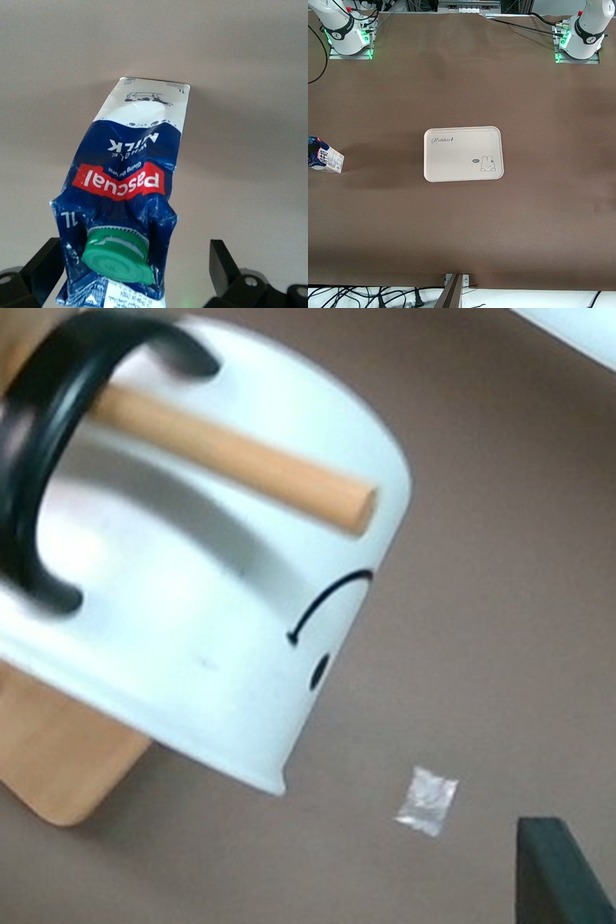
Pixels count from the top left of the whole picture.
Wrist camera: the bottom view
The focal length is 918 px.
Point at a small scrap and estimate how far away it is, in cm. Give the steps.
Location: (428, 800)
Opposite edges: (416, 831), (437, 776)
Span in pixels = √((437 - 416)² + (831 - 776)²) = 59 px
Actual span ≈ 2.9 cm
Depth = focal length · actual span / span in pixels = 918 · 2.9 / 59 = 45.1 cm
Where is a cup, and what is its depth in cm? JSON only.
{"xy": [197, 594], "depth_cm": 18.7}
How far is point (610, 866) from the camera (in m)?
0.472
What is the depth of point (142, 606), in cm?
18.4
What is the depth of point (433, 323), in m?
0.546
